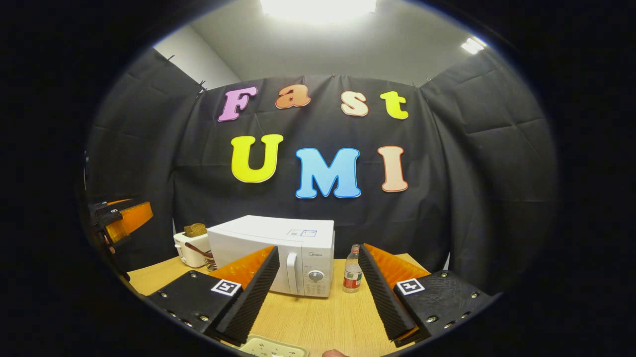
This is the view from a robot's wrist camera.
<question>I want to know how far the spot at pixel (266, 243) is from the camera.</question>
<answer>37.4 centimetres.</answer>
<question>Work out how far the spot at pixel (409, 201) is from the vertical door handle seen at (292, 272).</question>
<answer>72.9 centimetres.</answer>
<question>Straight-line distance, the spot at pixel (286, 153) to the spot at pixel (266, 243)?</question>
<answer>59.9 centimetres.</answer>
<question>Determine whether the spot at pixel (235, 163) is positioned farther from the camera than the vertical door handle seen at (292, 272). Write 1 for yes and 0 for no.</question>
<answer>1</answer>
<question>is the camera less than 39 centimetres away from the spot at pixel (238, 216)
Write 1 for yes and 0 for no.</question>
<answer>0</answer>
